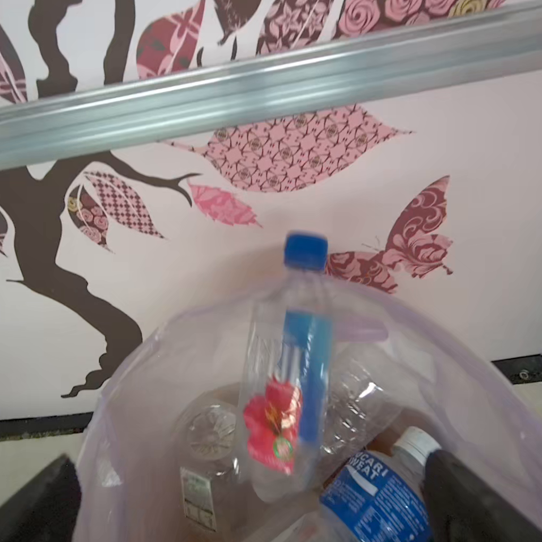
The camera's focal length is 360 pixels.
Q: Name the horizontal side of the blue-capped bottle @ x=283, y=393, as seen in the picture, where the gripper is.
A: Left
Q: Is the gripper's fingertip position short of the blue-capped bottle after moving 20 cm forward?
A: No
